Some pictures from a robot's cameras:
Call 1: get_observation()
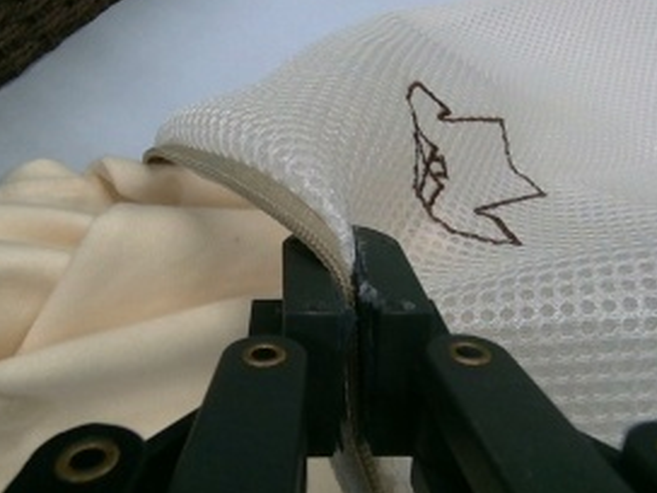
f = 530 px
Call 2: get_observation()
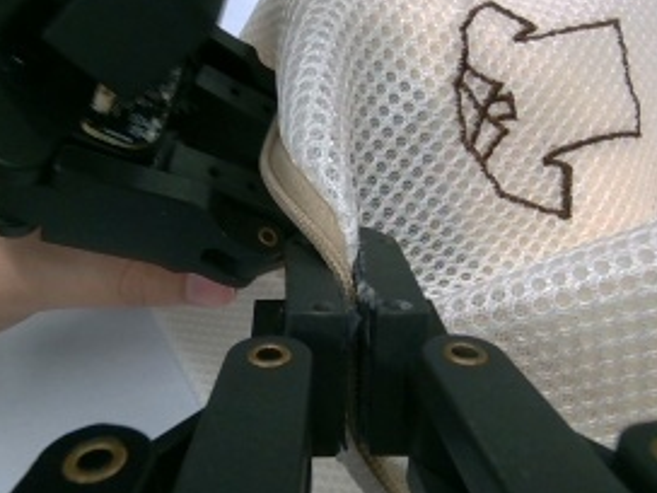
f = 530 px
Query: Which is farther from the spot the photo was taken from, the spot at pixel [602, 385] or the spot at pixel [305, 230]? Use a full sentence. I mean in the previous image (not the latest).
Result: As for the spot at pixel [602, 385] and the spot at pixel [305, 230], the farther away is the spot at pixel [602, 385].
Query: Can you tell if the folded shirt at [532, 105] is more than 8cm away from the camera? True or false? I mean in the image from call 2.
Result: True.
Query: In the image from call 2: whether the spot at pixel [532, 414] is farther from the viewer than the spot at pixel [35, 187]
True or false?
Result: False.
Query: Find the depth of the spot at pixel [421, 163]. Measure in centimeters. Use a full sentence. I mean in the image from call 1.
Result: The camera is separated from the spot at pixel [421, 163] by 23.0cm.
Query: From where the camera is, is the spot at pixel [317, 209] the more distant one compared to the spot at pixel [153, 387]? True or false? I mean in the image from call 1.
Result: False.
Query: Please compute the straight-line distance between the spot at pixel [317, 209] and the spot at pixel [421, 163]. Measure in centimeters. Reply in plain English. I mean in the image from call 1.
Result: Straight-line distance, the spot at pixel [317, 209] to the spot at pixel [421, 163]: 14.3cm.
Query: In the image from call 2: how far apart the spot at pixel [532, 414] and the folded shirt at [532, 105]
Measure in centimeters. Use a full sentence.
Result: The Euclidean distance from the spot at pixel [532, 414] to the folded shirt at [532, 105] measures 14.9cm.
